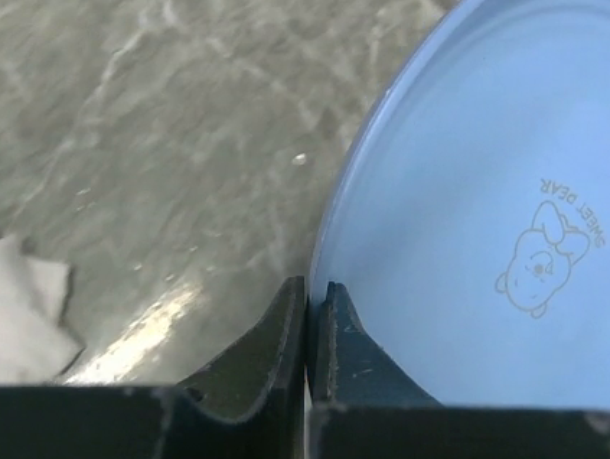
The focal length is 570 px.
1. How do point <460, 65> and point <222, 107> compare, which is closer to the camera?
point <460, 65>
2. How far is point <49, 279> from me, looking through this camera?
approximately 302 mm
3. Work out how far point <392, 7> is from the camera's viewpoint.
approximately 378 mm
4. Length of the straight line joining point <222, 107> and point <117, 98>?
approximately 60 mm
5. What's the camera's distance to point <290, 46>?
approximately 360 mm
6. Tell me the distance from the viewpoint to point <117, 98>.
approximately 335 mm
